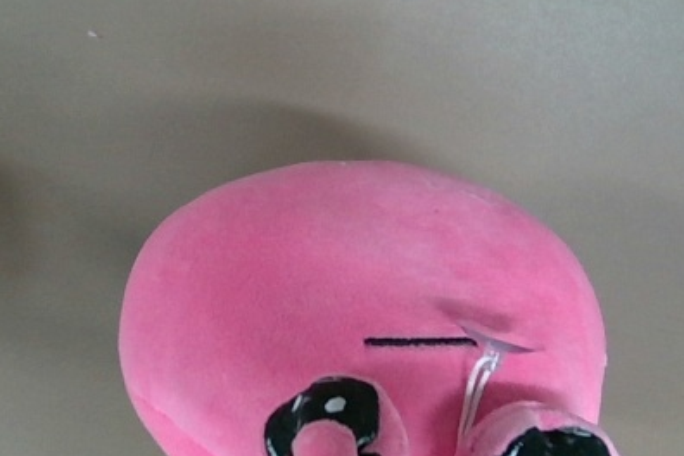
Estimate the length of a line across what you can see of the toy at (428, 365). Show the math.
True size ~ 17.0 cm
Edges: (125, 302), (600, 402)
Apparent size = sqrt((600 - 125)**2 + (402 - 302)**2) = 485 px
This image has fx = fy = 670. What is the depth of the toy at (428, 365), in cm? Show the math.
Depth = focal length * true size / apparent size = 670 * 17.0 / 485 = 23.5 cm
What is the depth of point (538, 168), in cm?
43.2
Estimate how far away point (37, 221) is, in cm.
46.6
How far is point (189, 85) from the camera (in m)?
0.43
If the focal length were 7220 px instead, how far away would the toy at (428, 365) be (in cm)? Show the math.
Depth = focal length * true size / apparent size = 7220 * 17.0 / 485 = 253.1 cm
